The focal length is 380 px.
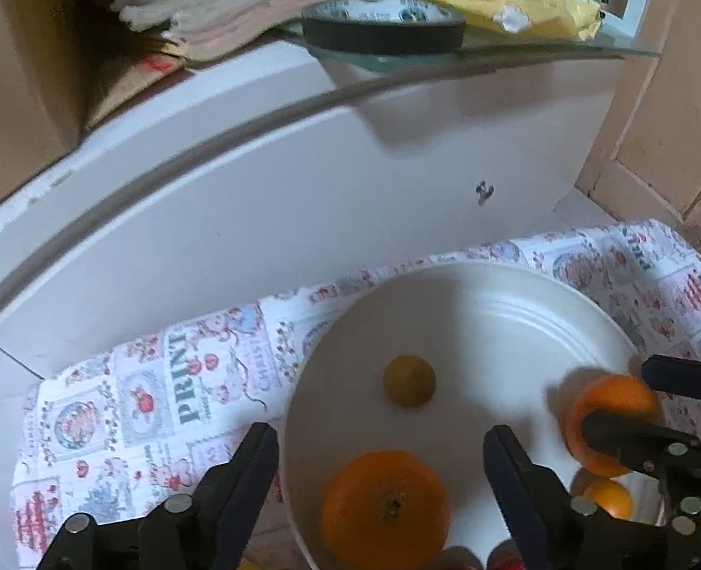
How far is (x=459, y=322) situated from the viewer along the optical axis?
19.4cm

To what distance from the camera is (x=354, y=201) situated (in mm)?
294

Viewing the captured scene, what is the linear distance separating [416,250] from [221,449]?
312mm

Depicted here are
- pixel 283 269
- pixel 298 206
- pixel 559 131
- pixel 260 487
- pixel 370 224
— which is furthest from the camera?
pixel 559 131

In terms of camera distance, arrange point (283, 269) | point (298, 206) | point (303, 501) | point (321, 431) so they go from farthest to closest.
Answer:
point (283, 269)
point (298, 206)
point (321, 431)
point (303, 501)

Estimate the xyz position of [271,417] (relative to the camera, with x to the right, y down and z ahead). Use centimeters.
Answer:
(-4.0, 6.4, 17.4)

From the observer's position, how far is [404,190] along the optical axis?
1.071 ft

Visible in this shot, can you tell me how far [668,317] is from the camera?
200mm

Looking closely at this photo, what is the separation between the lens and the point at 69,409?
0.170 m

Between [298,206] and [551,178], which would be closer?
[298,206]

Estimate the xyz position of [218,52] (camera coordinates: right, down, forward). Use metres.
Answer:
(-0.080, -0.141, 0.183)

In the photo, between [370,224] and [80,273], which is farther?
[370,224]

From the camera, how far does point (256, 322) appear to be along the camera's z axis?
7.87 inches

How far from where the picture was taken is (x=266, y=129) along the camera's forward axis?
205 mm

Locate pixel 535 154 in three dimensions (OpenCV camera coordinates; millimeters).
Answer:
(252, -189, 457)

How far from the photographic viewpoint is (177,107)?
15.9 centimetres

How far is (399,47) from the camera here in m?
0.156

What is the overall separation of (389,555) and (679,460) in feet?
0.352

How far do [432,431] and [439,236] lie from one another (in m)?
0.302

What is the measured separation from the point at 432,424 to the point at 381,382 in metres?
0.032

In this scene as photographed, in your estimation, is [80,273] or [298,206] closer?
[80,273]

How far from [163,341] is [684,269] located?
1.286 ft

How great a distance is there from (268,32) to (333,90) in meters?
0.069
